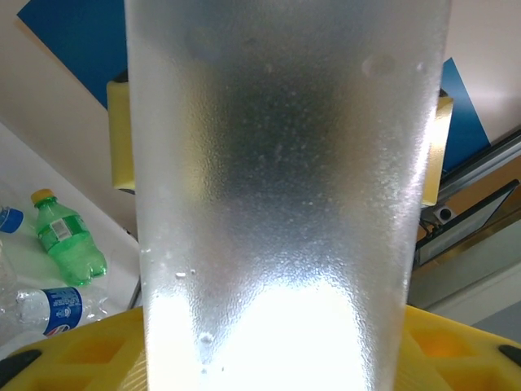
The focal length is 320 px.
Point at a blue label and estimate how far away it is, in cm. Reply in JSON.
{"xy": [66, 305], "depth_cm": 39.2}
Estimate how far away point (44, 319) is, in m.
0.37
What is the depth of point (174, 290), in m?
0.06
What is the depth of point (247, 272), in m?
0.06
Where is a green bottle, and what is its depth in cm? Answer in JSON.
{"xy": [63, 235], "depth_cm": 46.1}
